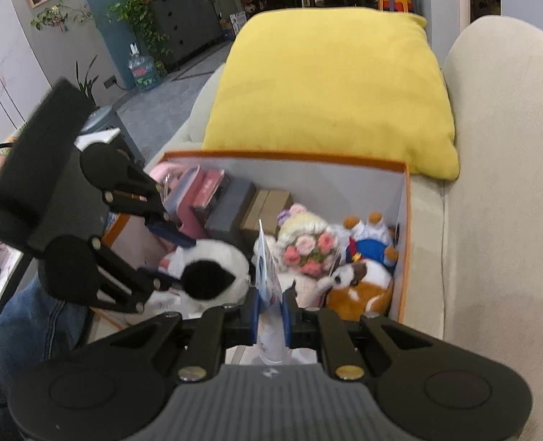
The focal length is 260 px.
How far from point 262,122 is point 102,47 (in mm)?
2174

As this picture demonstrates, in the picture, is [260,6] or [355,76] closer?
[355,76]

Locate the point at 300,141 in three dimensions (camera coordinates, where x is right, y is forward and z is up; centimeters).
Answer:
(4.2, 37.1, 11.5)

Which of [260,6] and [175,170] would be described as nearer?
[175,170]

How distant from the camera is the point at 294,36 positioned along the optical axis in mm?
391

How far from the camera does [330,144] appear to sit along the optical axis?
35.1 centimetres

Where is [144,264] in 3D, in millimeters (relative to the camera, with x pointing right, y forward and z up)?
(-164, 311, -57)

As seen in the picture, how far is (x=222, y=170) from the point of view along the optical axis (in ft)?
0.992

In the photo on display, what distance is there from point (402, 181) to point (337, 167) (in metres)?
0.067

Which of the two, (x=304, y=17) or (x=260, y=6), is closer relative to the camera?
(x=304, y=17)

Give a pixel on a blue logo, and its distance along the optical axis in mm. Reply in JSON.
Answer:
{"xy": [267, 274], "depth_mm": 119}

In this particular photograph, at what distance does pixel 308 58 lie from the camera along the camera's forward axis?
0.372m

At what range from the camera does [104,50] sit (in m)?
1.517

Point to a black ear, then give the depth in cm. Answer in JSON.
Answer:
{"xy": [205, 270], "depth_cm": 23.7}

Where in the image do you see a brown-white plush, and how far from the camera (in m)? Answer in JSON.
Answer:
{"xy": [363, 285], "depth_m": 0.211}

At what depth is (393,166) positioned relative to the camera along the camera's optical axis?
232mm

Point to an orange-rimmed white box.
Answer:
(405,219)

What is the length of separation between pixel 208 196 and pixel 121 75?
2305 millimetres

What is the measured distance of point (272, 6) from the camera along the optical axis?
2.529m

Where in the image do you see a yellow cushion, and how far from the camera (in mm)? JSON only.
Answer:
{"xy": [330, 91], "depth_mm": 351}

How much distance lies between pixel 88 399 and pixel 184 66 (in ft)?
8.844

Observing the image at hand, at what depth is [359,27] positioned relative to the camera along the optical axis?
35.3 centimetres
